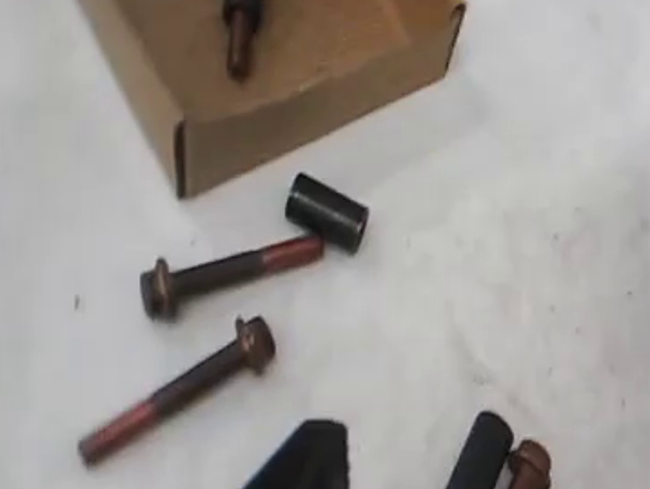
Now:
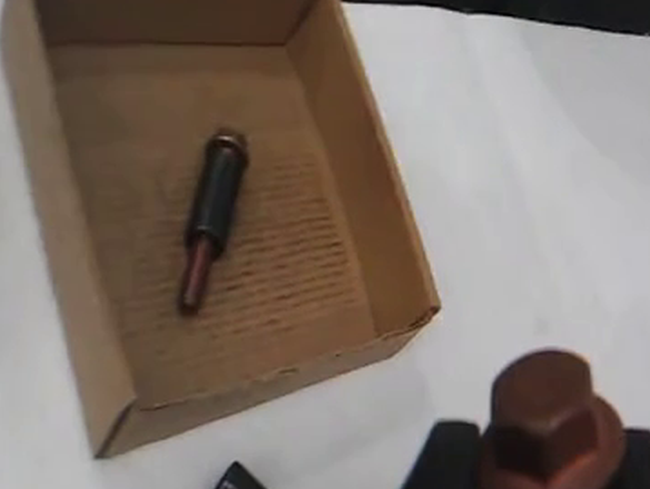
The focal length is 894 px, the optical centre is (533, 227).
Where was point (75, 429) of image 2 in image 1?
[158, 178]
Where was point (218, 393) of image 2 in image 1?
[255, 109]
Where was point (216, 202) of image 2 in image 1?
out of view
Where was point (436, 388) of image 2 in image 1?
[496, 106]
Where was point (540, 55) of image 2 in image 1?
out of view
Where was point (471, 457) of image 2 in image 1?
on the gripper
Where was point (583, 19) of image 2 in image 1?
out of view
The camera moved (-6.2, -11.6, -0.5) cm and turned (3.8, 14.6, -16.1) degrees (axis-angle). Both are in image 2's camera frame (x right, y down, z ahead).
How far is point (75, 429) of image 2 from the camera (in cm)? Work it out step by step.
In image 1: (158, 178)
Lens distortion: small
Without the rotation = (158, 178) rotated by (-3.8, -14.6, 16.1) degrees = (-117, 82)
Shift in y = 82 − 429 = -347 px
Pixels from centre = 82 − 227 = -145 px
Depth = (focal length × move down − pixels from centre × move ahead) ÷ shift = (894 × (-11.6) − (-145) × (-0.5)) ÷ (-347) = (-10370.4 − 72.5) ÷ (-347) = -10442.9 ÷ (-347) = 30.1 cm
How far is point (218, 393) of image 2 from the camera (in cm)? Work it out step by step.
In image 1: (255, 109)
Lens distortion: small
Without the rotation = (255, 109) rotated by (-3.8, -14.6, 16.1) degrees = (27, 44)
Shift in y = 44 − 393 = -349 px
Pixels from centre = 44 − 227 = -183 px
Depth = (focal length × move down − pixels from centre × move ahead) ÷ shift = (894 × (-11.6) − (-183) × (-0.5)) ÷ (-349) = (-10370.4 − 91.5) ÷ (-349) = -10461.9 ÷ (-349) = 30.0 cm
